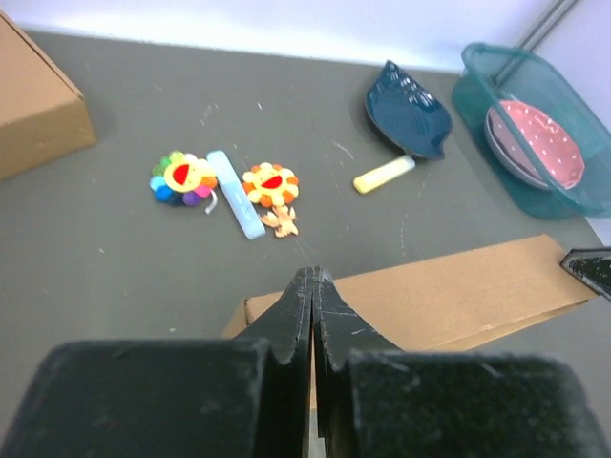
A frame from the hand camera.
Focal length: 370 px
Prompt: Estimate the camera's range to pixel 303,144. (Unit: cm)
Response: 52.4 cm

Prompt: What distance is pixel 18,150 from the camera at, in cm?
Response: 35.7 cm

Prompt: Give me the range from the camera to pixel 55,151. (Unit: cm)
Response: 38.9 cm

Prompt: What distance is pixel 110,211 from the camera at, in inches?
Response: 15.2 in

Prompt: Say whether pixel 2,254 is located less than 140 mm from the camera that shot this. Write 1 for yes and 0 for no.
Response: 0

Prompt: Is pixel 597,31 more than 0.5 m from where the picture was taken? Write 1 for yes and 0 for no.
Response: 1

